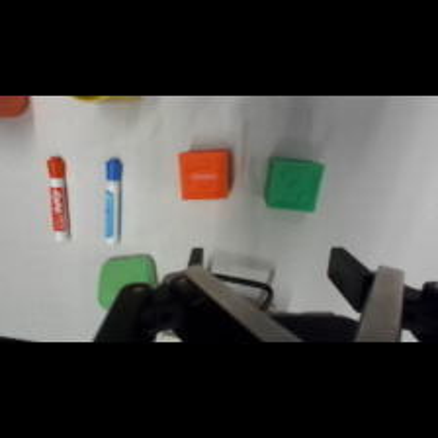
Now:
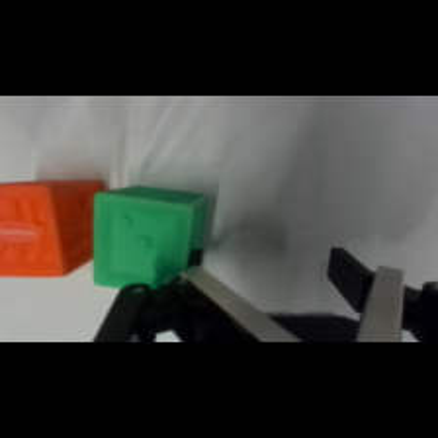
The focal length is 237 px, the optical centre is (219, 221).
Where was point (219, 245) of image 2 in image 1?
hidden
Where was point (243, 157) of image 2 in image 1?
[311, 135]
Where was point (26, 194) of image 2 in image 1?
[213, 157]
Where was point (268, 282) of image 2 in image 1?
[321, 208]
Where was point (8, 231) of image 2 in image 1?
[202, 175]
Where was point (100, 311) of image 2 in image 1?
[220, 227]
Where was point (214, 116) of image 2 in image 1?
[296, 112]
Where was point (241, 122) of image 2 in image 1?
[312, 115]
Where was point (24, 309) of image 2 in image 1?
[175, 227]
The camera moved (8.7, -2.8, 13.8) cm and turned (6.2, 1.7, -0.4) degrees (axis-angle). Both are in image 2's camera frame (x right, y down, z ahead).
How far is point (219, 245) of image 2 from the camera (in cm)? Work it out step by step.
Match in image 1: hidden, so can't triangulate
Estimated depth: about 17.2 cm
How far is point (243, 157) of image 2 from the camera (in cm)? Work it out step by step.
Match in image 1: (311, 135)
Lens distortion: small
With the camera's turn undone = (311, 135) rotated by (-6.2, -1.7, 0.4) degrees = (301, 164)
Disparity in x = 301 - 243 = 58 px
Pixels from centre = 301 - 219 = 82 px
Depth = (focal length * move right - pixels from centre * move ahead) / disparity = (237 * 8.7 - 82 * 13.8) / 58 = (2061.9 - 1131.6) / 58 = 930.3 / 58 = 16.0 cm
